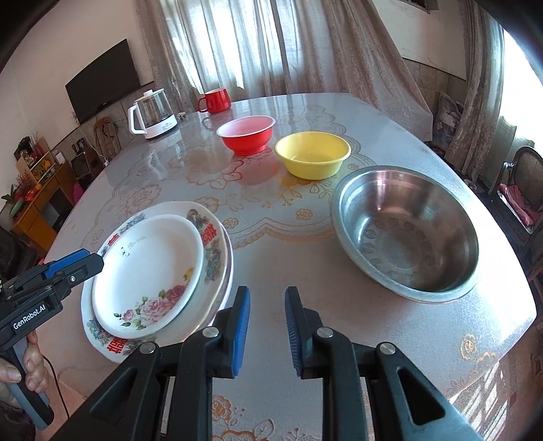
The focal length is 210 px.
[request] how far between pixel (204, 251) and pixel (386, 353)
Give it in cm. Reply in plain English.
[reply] The Euclidean distance from pixel (204, 251) to pixel (386, 353) measures 17.7 cm.
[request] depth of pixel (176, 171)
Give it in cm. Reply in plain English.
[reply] From the viewpoint of this photo, pixel (176, 171) is 39.3 cm away.
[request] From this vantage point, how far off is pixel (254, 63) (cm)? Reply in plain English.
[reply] The distance from the camera to pixel (254, 63) is 130.1 cm.
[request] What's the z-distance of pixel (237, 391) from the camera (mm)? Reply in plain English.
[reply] The distance from the camera to pixel (237, 391) is 139 mm.
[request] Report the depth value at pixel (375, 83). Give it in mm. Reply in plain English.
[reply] Looking through the camera, pixel (375, 83) is about 1157 mm away.
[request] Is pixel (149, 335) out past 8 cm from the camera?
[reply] Yes
